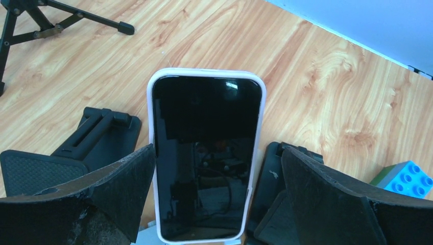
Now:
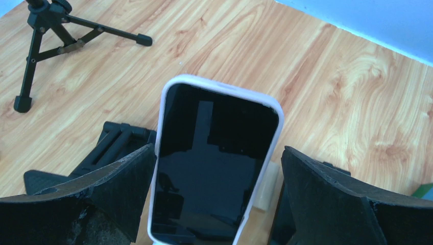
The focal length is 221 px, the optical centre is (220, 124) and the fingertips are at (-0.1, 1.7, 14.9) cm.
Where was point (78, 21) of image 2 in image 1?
[56, 4]
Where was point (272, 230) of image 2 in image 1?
[250, 211]
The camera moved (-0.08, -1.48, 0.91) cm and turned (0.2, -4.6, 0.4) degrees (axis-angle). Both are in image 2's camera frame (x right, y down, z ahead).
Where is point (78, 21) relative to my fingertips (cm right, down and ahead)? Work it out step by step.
In image 1: (56, 4)
Lens distortion: small
Corrected for the turn = (56, 4) rotated by (-0.2, 4.6, -0.4) degrees = (82, 12)
Disparity in y = 12 - 21 = -9 px, too small to triangulate
Depth by eye ≈ 27.9 cm
Right of the camera ≈ -18.2 cm
Down from the camera ≈ -13.3 cm
From the fingertips = (right, down, depth) - fingertips = (-18.2, -13.3, 27.9) - (-0.1, 1.7, 14.9) = (-18.1, -15.0, 13.0) cm
Is that point where the fingertips would close? no
